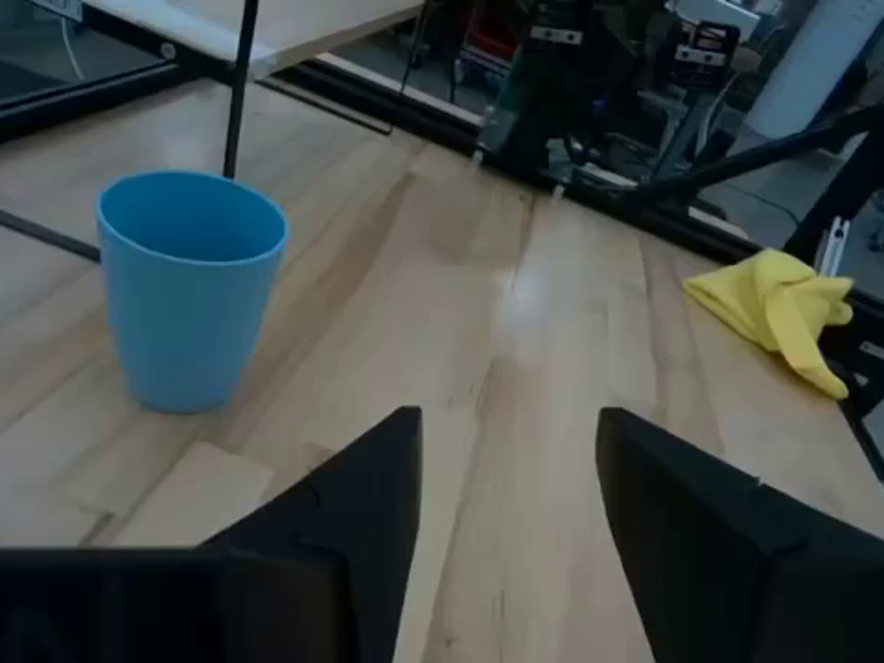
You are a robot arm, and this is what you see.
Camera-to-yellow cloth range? 594mm
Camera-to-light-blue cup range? 296mm
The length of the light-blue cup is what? 118mm
